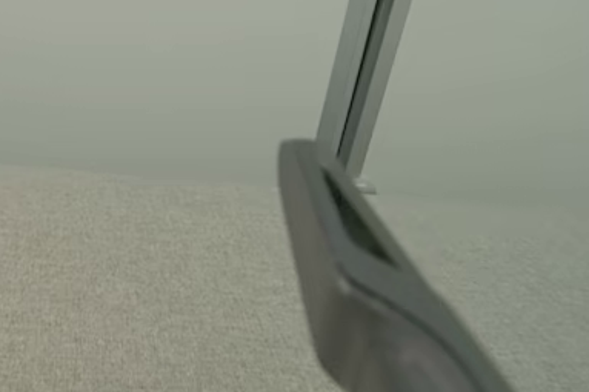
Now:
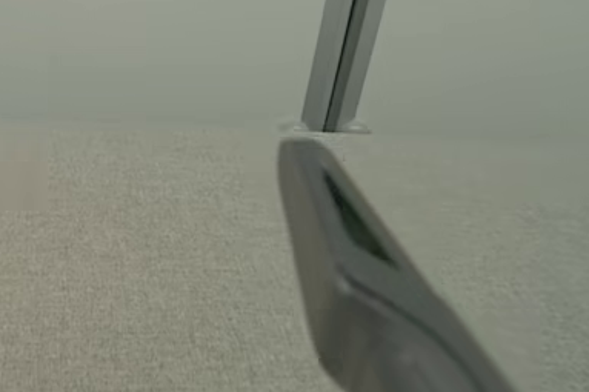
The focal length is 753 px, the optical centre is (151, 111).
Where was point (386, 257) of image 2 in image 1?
on the gripper
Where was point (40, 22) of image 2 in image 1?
[55, 70]
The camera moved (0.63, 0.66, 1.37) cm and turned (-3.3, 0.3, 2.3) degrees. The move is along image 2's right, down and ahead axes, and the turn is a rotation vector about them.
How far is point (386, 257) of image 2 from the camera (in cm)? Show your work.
Match in image 1: it moves with the camera, so can't triangulate
Depth by eye ≈ 8.4 cm
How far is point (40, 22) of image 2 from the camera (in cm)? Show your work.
Match in image 1: (55, 70)
Lens distortion: small
With the camera's turn undone = (55, 70) rotated by (3.3, -0.3, -2.3) degrees = (48, 30)
Disparity in x = 48 - 40 = 8 px, too small to triangulate
Depth by eye ≈ 72.9 cm
